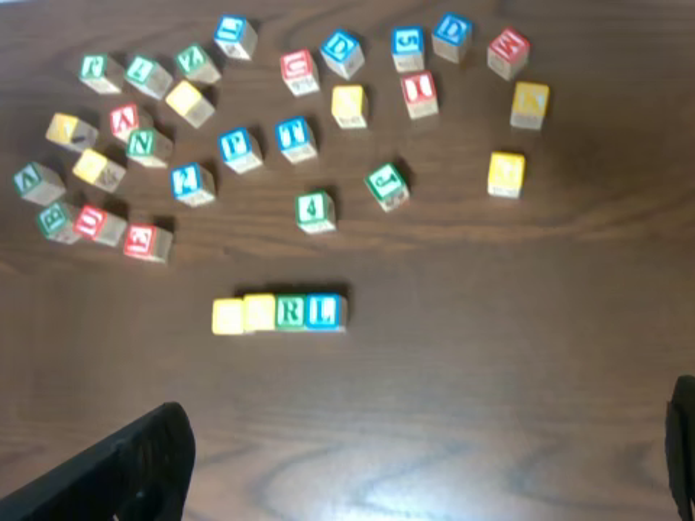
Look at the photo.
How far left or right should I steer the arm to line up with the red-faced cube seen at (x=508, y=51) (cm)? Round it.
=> Around 9 centimeters to the right.
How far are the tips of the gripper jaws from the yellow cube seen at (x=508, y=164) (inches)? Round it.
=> Distance is 14 inches.
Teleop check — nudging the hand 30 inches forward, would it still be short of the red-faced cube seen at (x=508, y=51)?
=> nope
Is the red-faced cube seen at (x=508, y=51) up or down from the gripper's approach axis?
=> Go up.
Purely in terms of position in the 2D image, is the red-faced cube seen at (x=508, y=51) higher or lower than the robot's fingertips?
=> In the 2D image, the red-faced cube seen at (x=508, y=51) appears higher than the robot's fingertips.
